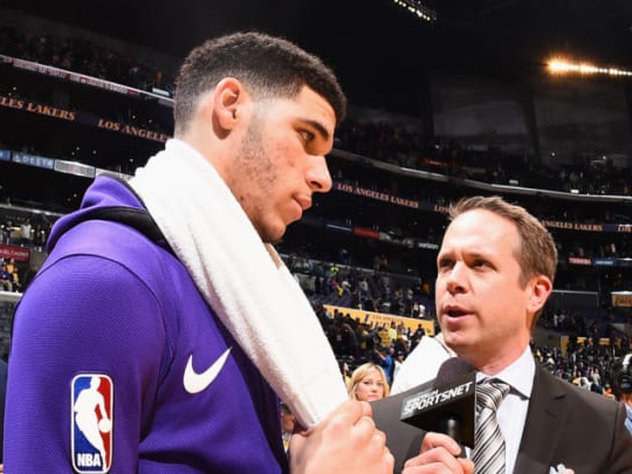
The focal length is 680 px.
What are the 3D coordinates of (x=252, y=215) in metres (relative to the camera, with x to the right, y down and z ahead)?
(-0.12, -0.04, 1.30)

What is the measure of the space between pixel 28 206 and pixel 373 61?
2081cm

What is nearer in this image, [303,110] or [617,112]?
[303,110]

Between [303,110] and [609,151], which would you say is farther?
[609,151]

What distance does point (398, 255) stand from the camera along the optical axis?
3588 cm

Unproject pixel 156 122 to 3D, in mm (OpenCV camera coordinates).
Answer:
(-6781, -4868, 28989)

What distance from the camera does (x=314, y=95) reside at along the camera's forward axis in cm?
139

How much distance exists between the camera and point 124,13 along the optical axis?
99.0ft

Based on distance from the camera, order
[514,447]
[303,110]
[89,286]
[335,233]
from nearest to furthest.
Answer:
[89,286], [303,110], [514,447], [335,233]

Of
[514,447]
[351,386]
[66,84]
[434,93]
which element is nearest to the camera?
[514,447]

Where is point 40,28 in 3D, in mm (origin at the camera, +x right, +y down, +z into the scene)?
(-11472, -8671, 28418)

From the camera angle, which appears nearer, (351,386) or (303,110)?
(303,110)

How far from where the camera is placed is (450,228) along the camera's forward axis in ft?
7.16

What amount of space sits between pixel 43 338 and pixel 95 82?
26.4 metres

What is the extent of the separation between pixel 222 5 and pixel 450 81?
14493 millimetres

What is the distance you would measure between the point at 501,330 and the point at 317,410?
1.07 meters

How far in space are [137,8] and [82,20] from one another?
242 centimetres

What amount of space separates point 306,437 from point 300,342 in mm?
153

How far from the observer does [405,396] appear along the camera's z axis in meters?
2.12

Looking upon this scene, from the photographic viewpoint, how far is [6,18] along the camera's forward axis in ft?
90.8

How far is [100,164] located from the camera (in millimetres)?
27689

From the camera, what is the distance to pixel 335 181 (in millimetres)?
31033

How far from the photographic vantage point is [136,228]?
109 centimetres
